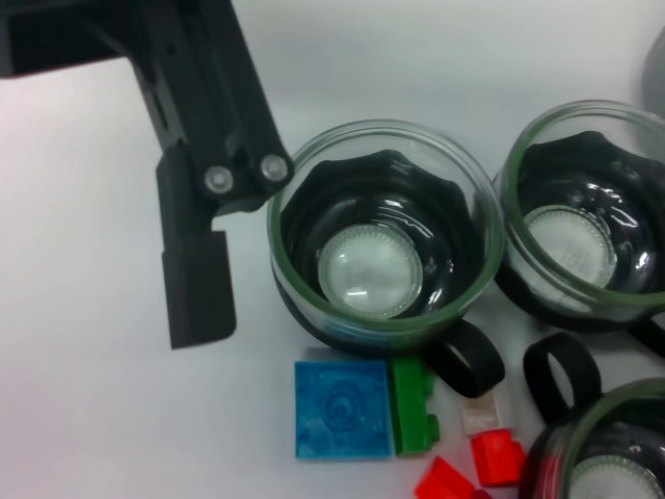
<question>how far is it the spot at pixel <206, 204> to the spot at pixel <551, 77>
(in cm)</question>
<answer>22.2 centimeters</answer>
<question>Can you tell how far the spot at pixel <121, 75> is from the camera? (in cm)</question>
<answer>27.5 centimeters</answer>
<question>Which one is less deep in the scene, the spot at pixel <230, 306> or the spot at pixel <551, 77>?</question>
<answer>the spot at pixel <230, 306></answer>
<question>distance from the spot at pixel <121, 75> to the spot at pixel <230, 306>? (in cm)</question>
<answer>19.4 centimeters</answer>
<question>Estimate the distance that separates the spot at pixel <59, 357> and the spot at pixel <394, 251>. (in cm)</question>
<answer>12.9 centimeters</answer>
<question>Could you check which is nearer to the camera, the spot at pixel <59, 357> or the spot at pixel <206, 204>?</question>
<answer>the spot at pixel <206, 204></answer>
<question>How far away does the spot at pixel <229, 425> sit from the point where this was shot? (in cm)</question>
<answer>22.0 centimeters</answer>
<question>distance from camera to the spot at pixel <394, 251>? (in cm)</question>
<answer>24.8 centimeters</answer>
